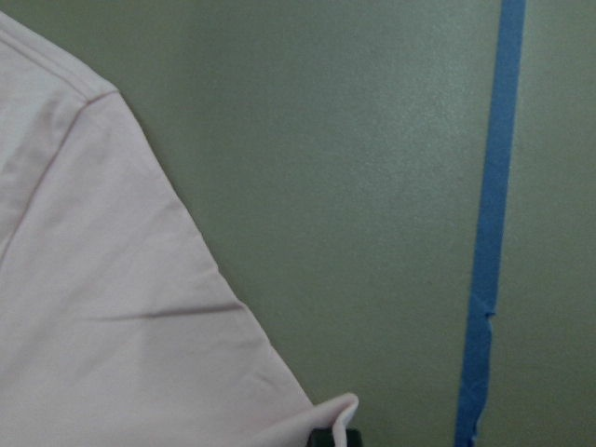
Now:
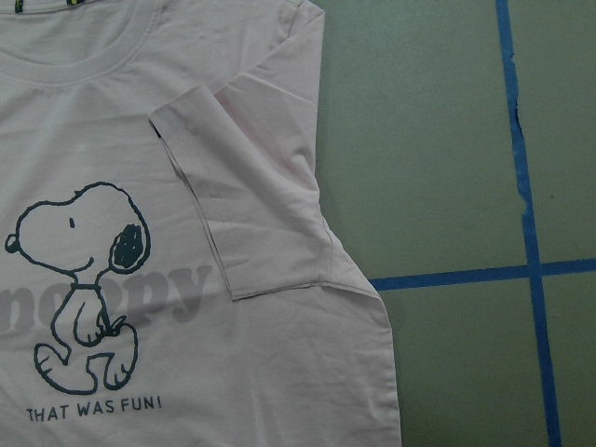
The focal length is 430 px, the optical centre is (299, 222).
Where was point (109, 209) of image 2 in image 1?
out of view
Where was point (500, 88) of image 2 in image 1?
[447, 377]
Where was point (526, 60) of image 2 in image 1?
[518, 331]
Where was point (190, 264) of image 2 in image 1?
out of view
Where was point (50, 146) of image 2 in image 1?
out of view
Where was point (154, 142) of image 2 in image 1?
out of view
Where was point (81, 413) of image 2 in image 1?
out of view
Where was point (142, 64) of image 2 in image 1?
out of view
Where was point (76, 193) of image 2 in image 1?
out of view
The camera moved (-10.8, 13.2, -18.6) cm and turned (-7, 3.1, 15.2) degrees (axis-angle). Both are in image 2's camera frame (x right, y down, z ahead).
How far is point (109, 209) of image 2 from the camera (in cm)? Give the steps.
Match in image 1: out of view, so can't triangulate
Estimated depth ≈ 35.9 cm
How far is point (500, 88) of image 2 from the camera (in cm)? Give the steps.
Match in image 1: (447, 377)
Lens distortion: small
Without the rotation = (447, 377) rotated by (7, -3.1, -15.2) degrees = (445, 280)
Disparity in y = 280 - 88 = 192 px
Pixels from centre = 280 - 222 = 58 px
Depth = (focal length * move down - pixels from centre * move ahead) / disparity = (430 * 13.2 - 58 * (-18.6)) / 192 = (5676 - (-1078.8)) / 192 = 6754.8 / 192 = 35.2 cm
